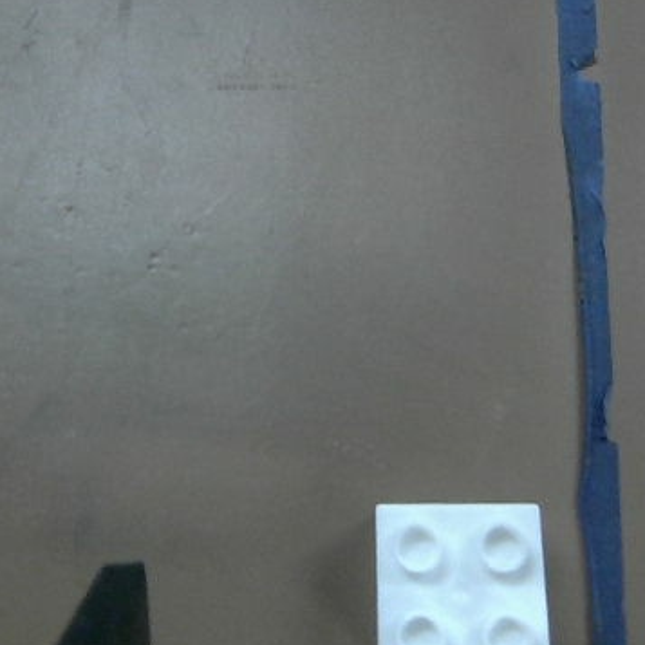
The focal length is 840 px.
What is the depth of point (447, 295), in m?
0.198
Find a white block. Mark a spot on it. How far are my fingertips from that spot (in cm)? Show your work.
Where the fingertips would meet: pixel (397, 580), depth ≈ 16.0 cm
White block: pixel (463, 613), depth ≈ 15.6 cm
Forward = object depth - fingertip depth = 15.6 - 16.0 = -0.4 cm
Right of the fingertips ≈ 1.2 cm
Down from the fingertips ≈ 0.5 cm
Distance = sqrt(forward^2 + right^2 + down^2) = sqrt((-0.4)^2 + 1.2^2 + 0.5^2) = 1.4 cm
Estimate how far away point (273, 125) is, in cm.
21.4
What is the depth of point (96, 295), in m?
0.202
